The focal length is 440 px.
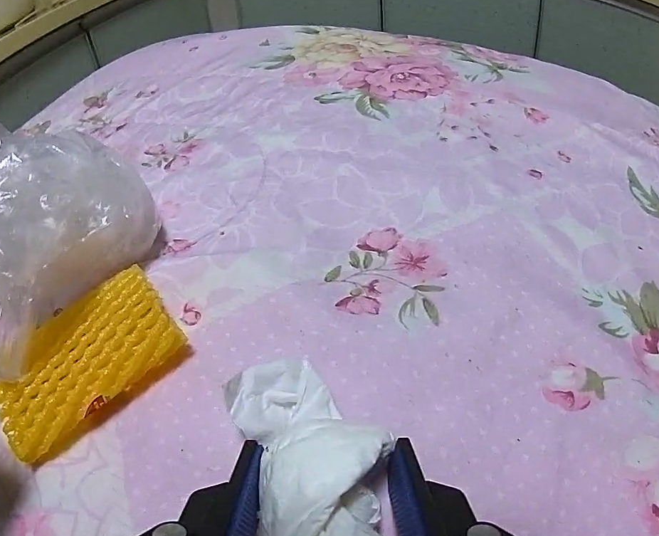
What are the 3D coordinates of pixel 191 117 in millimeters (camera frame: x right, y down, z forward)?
(-94, -107, 282)

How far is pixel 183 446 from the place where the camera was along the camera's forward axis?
0.405ft

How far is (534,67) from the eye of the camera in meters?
0.32

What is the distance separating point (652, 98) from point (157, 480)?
121.7 cm

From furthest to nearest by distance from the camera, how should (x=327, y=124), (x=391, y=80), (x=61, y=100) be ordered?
1. (x=61, y=100)
2. (x=391, y=80)
3. (x=327, y=124)

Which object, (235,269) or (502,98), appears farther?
(502,98)

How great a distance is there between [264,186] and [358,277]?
3.07 inches

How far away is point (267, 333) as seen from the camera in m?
0.15

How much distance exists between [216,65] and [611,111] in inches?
12.57

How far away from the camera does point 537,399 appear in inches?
4.91

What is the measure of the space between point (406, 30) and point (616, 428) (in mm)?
1032

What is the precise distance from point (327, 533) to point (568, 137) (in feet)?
0.84

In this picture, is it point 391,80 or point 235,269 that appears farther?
point 391,80

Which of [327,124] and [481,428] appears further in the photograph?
[327,124]

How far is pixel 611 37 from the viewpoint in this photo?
75.9 centimetres

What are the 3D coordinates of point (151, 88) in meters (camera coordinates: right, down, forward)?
(-0.147, -0.157, 0.328)

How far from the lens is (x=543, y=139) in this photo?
234mm

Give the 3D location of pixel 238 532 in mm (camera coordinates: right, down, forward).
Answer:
(-19, 54, 77)

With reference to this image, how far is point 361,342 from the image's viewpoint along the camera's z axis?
146 mm

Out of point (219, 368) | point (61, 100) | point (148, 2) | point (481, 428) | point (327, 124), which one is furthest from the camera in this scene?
point (148, 2)

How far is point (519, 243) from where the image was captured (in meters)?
0.17

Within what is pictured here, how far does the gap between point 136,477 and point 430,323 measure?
0.365 feet

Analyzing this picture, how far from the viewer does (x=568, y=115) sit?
0.26 m
